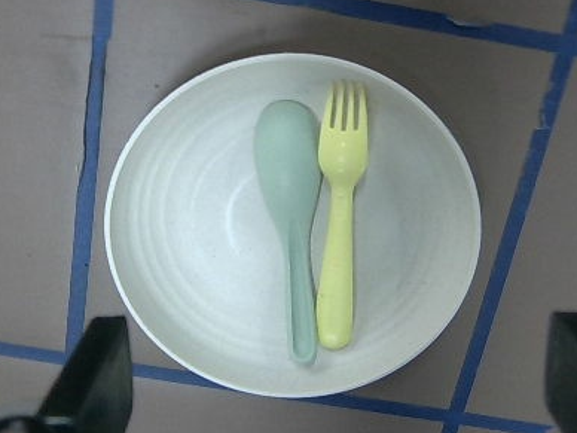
Distance between the surface at (223,158) and the surface at (314,101) please
Options: 1 in | 2 in
=> 2 in
What distance is the surface at (495,378) from the camera at?
Options: 17 in | 12 in | 24 in | 34 in
=> 17 in
When you look at this photo, can you tell me which of the two, the surface at (314,101) or the surface at (379,412), is positioned farther away from the camera that took it?
Options: the surface at (379,412) | the surface at (314,101)
=> the surface at (379,412)
What distance separates the surface at (463,359) from the camera?
Options: 17 in | 33 in | 4 in | 9 in
=> 17 in
Checking: how far is the surface at (379,412) from the surface at (424,255)?
Options: 2 in | 1 in | 4 in
=> 4 in
How far back from the lens is the surface at (223,158)?
Options: 10 in | 15 in
=> 15 in
